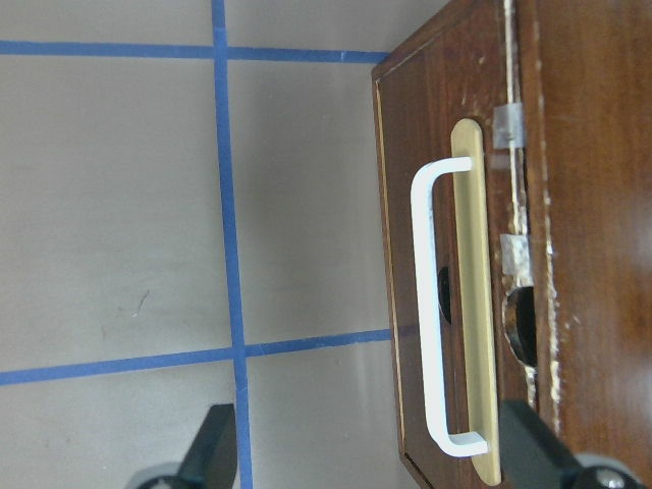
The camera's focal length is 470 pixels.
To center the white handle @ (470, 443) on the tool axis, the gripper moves 6.3 cm right and 6.0 cm down.
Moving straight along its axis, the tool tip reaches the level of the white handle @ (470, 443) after 9.0 cm.
